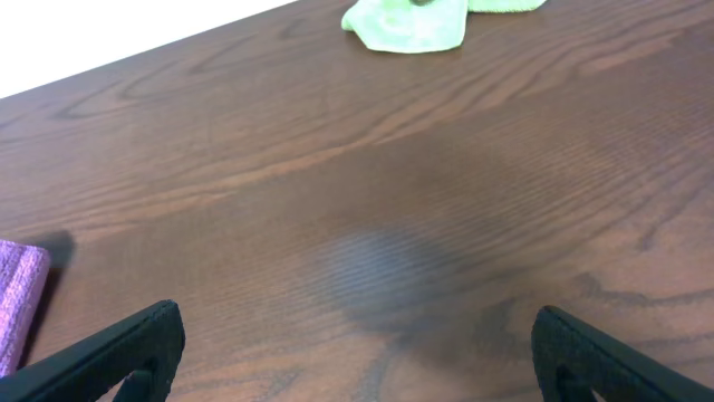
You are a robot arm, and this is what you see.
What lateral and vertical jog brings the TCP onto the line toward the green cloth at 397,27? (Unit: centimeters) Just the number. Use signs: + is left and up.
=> (-5.1, 8.0)
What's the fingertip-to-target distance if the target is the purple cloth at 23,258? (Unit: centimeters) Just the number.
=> 36.5
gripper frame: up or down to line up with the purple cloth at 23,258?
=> down
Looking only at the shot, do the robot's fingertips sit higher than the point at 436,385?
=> yes
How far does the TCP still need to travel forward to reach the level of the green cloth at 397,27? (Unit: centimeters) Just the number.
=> 41.8
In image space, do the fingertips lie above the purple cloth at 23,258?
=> no
